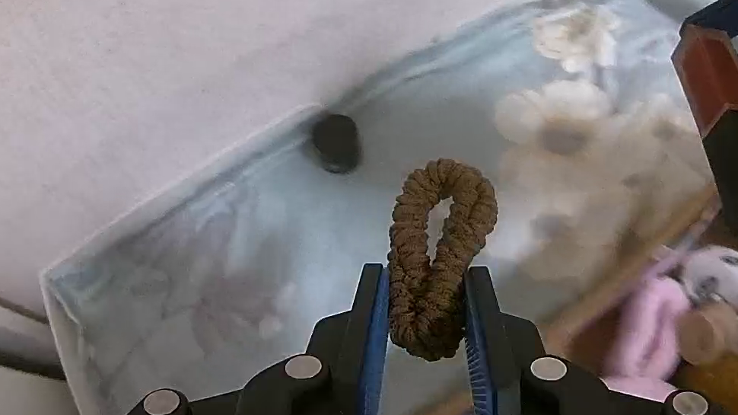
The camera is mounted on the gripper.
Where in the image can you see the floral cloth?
(x=243, y=244)
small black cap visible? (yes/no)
Yes.
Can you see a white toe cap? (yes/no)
No.
